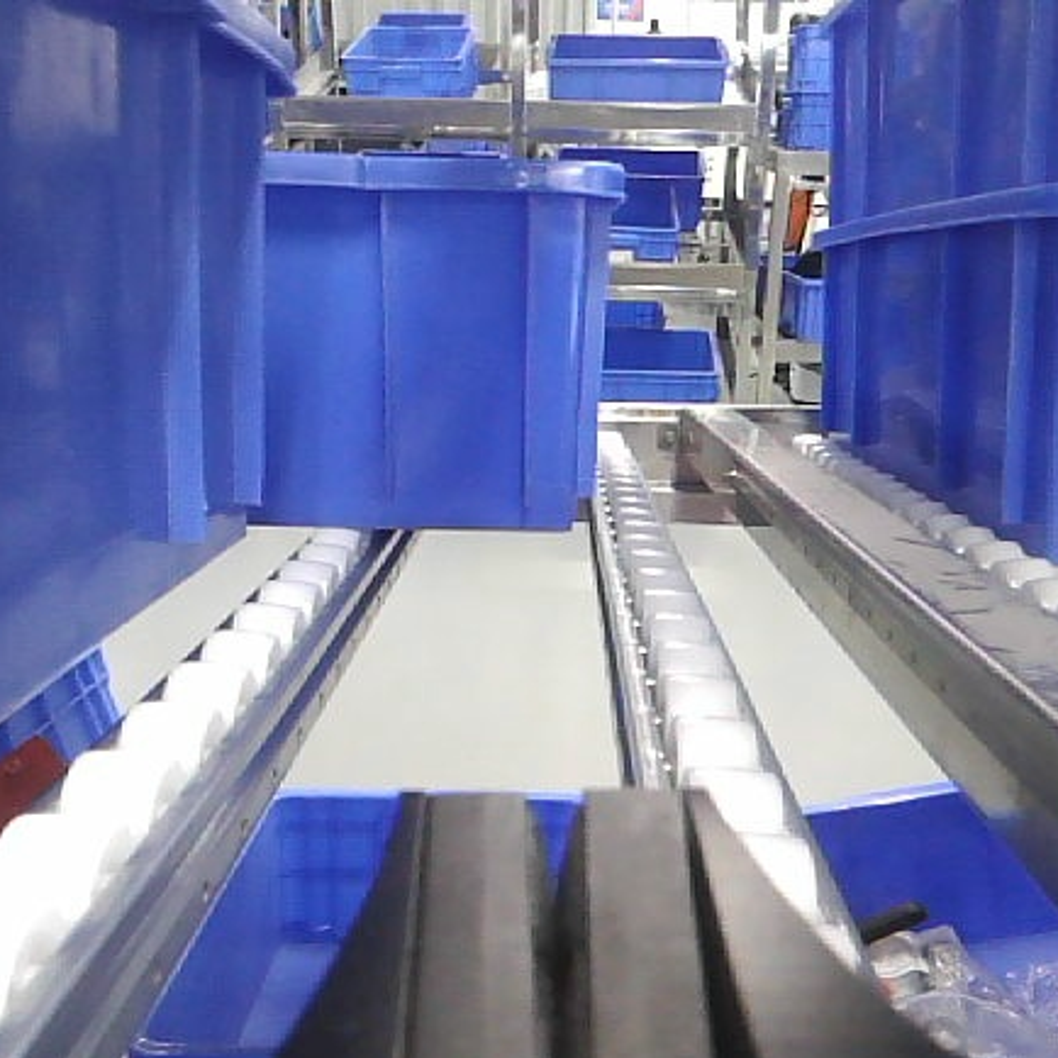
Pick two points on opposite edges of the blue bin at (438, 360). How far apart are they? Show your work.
Real span: about 16.5 cm
Endpoints: (434, 525), (445, 157)
Span in the image = sqrt((445 - 434)^2 + (525 - 157)^2) = 368 px
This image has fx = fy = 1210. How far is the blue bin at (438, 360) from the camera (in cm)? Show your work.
Distance from the camera = focal length * real span / span in the image = 1210 * 16.5 / 368 = 54.3 cm
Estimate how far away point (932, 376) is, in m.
0.70
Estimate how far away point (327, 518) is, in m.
0.57
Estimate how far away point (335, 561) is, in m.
0.52
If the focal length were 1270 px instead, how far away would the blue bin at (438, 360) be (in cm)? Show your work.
Distance from the camera = focal length * real span / span in the image = 1270 * 16.5 / 368 = 56.9 cm
